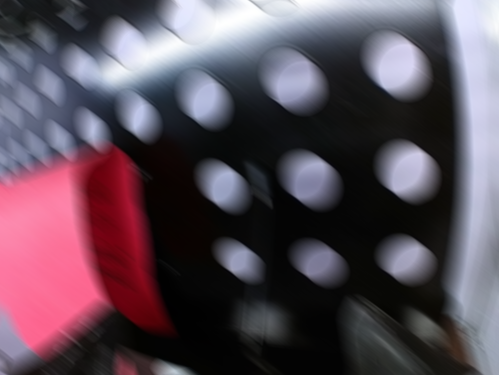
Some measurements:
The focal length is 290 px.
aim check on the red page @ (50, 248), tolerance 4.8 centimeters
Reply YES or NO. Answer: NO.
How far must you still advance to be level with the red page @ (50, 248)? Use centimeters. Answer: I'd say 4.2 centimeters.
